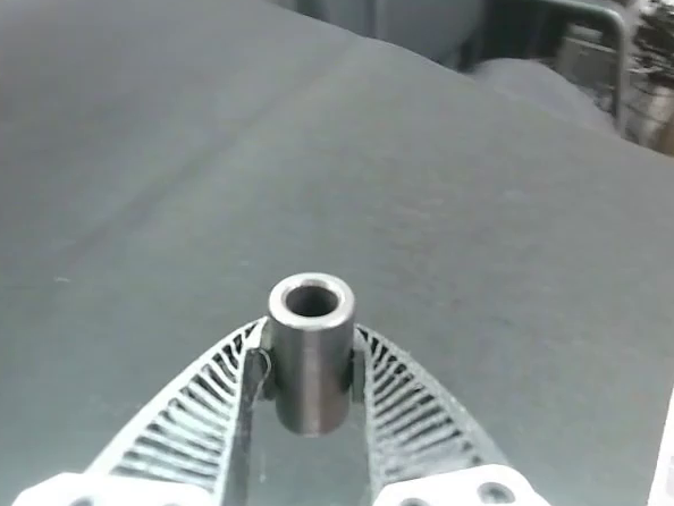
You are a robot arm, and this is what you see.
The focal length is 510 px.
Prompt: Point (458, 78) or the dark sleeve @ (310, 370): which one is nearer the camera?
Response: dark sleeve @ (310, 370)

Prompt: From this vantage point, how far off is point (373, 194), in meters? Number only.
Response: 0.333

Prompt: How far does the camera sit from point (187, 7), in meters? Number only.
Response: 0.497

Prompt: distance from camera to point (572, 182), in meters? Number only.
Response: 0.359

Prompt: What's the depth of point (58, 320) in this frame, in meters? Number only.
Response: 0.257

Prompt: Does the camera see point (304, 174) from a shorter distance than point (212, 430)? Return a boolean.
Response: False

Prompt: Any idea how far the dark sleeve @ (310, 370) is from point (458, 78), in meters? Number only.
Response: 0.382

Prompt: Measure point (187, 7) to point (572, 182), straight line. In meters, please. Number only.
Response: 0.385

